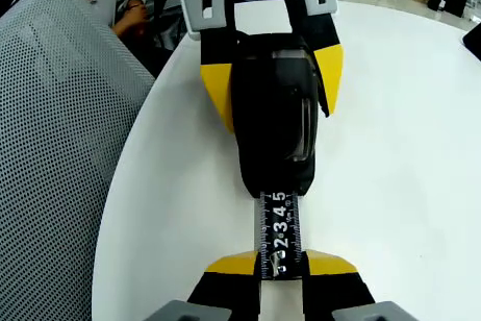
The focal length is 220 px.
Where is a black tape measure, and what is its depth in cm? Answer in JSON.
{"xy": [279, 218], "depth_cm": 12.8}
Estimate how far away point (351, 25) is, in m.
0.305
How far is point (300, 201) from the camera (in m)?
0.144
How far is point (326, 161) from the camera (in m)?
0.162
